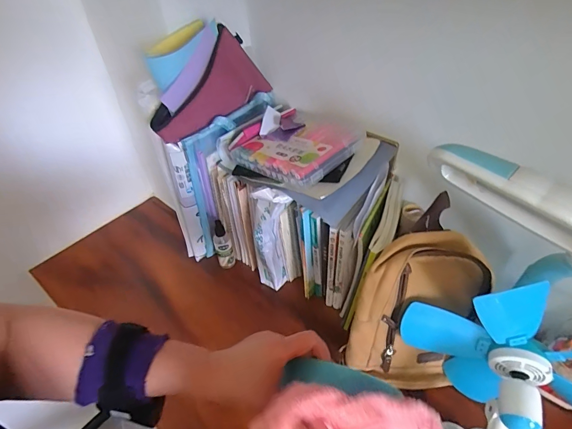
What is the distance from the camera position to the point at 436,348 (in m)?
0.534

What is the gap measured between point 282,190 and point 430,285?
0.276m

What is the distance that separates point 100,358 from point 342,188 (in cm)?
40.5

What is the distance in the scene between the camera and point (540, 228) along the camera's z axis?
395 millimetres

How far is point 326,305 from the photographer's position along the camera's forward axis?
0.753m

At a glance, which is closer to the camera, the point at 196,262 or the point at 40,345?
the point at 40,345

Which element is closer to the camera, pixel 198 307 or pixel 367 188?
pixel 367 188

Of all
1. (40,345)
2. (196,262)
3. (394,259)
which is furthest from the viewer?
(196,262)

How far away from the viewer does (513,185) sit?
0.360 metres

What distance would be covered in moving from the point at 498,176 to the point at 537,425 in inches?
11.95

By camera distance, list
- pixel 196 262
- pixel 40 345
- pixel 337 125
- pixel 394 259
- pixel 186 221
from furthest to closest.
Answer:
pixel 196 262
pixel 186 221
pixel 337 125
pixel 394 259
pixel 40 345

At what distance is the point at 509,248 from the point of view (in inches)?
23.31

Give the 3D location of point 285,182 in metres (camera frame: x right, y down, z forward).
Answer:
(-0.001, -0.054, 0.581)

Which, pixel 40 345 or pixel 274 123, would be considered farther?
pixel 274 123

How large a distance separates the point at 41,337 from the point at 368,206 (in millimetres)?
456

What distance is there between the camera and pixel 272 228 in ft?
2.241

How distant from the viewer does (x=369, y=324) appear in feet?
1.800

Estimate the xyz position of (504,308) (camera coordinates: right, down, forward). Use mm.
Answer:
(264, 113, 417)

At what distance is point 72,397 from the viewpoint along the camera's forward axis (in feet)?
1.162

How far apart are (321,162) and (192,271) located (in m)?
0.464

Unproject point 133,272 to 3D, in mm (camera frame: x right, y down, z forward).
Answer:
(-381, 146, 862)

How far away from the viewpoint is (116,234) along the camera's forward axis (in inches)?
37.44

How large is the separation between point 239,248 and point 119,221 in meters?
0.405
